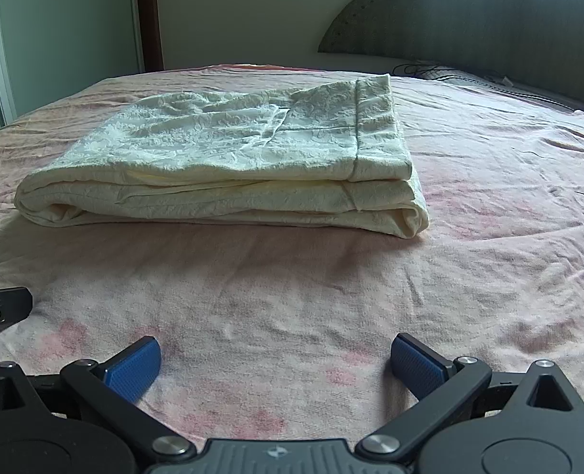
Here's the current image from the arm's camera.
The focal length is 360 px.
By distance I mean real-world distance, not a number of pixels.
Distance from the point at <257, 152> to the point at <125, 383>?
5.6 inches
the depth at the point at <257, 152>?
That's 7.7 inches.
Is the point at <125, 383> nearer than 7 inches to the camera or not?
yep
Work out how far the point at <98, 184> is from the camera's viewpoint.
It's 7.5 inches away.
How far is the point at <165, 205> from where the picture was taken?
That's 7.5 inches.
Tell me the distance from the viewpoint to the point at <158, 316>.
The point at <158, 316> sits about 6.1 inches away.
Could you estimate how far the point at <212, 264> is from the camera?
7.2 inches from the camera.
